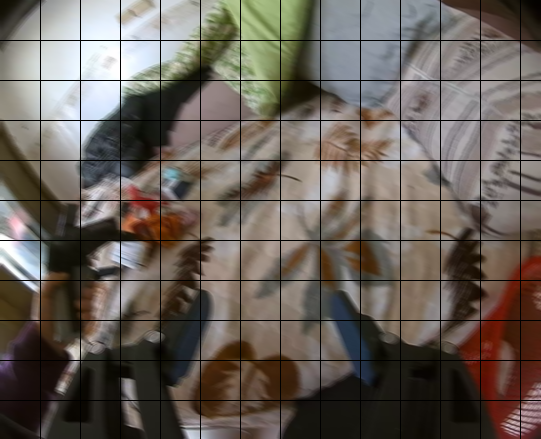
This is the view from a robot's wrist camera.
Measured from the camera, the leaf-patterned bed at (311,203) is 27.9 cm away.
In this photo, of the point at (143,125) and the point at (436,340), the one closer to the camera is the point at (436,340).
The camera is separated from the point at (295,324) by 18.7 cm.
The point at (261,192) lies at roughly 33.4 cm from the camera.
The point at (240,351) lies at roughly 18.3 cm from the camera.
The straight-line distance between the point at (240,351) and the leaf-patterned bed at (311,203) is 19.4 cm.
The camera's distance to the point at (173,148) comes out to 69.5 cm.
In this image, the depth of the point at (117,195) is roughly 61.6 cm.
